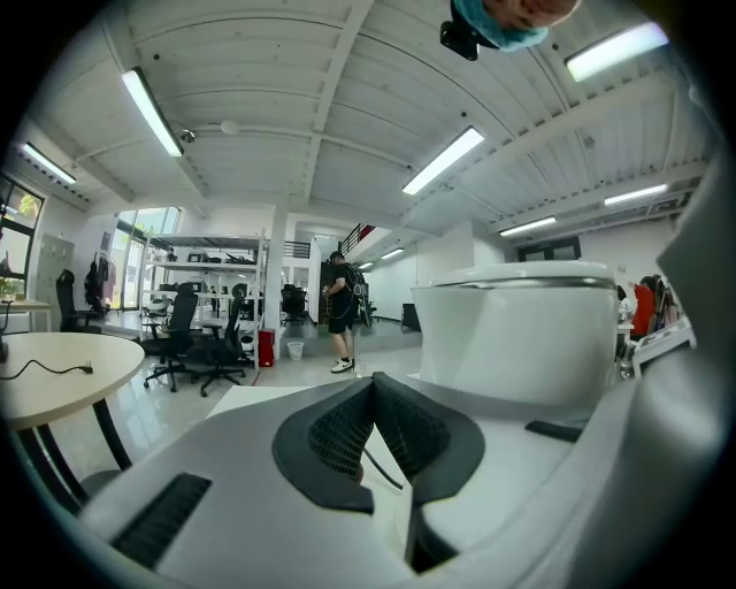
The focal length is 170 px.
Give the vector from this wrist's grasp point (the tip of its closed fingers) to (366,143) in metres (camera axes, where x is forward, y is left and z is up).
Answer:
(1.515, 0.048, 1.787)

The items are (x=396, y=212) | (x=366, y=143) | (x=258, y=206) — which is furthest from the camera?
(x=396, y=212)

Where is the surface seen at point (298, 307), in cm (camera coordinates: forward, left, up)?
(474.7, 204.1, -39.9)

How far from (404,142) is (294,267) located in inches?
199.40

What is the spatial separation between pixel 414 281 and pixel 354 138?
3787 millimetres

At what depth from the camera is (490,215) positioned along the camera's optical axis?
293.3 centimetres

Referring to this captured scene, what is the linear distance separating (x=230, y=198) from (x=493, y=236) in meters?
5.34

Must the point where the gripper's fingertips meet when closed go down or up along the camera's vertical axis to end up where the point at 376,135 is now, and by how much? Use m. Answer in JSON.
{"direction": "up", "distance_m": 1.788}

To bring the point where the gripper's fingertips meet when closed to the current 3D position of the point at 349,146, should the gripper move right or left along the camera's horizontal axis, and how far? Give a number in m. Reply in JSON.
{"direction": "left", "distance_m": 0.251}

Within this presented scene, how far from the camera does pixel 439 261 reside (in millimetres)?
3944

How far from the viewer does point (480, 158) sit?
5.316 feet

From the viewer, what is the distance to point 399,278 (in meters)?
5.37

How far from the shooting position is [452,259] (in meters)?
3.60

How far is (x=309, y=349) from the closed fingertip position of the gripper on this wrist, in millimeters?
2998

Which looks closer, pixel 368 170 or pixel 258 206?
pixel 368 170

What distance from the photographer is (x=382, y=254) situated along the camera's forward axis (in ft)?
18.01

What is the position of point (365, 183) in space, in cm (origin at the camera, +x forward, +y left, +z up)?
(237.6, 7.0, 168.0)

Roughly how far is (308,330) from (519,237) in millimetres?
5511

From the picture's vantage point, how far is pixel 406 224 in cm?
346.9

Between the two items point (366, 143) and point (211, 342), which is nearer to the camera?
point (211, 342)

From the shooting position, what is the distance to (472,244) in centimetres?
313.4

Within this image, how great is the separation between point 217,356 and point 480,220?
480.2 centimetres

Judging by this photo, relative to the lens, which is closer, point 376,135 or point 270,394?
point 270,394

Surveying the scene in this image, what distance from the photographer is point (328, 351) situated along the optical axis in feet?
9.52

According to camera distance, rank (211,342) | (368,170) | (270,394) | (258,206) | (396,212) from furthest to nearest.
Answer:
(396,212)
(258,206)
(368,170)
(211,342)
(270,394)

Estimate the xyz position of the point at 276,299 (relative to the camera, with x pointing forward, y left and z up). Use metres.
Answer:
(2.583, 1.492, -0.094)

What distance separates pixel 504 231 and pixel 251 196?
15.231 feet
